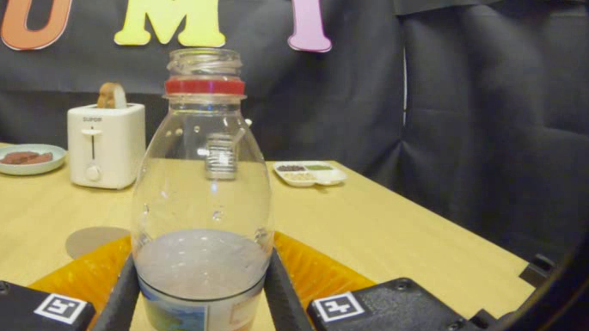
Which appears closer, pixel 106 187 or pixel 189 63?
pixel 189 63

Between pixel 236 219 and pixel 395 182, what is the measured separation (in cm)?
109.2

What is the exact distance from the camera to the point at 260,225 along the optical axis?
0.111 meters

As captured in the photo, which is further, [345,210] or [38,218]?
[345,210]

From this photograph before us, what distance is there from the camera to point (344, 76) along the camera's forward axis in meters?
0.925

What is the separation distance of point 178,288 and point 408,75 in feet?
3.705

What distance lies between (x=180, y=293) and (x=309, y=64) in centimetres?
88.5

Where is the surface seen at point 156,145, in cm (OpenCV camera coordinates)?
(-5.2, -0.8, 9.7)

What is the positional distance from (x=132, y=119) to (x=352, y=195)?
1.519 feet

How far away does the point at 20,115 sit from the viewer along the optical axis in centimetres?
54.6

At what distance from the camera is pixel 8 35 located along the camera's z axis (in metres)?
0.452

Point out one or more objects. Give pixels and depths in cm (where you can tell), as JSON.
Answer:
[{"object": "small tray", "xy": [309, 174], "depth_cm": 63.5}, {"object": "wooden table", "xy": [399, 226], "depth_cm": 44.6}, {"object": "plate", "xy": [26, 158], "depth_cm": 41.8}, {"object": "clear plastic bottle", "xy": [200, 183]}, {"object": "white toaster", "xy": [105, 145], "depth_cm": 40.3}, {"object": "orange ribbed coaster", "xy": [322, 275], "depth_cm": 11.3}]

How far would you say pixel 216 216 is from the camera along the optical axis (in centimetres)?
9.8

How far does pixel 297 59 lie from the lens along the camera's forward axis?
0.842m

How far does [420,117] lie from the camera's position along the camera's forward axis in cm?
98.7

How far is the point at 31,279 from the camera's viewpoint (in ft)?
0.557

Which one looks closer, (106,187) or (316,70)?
(106,187)

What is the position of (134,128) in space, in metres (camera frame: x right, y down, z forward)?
(-0.306, -0.078, 0.476)
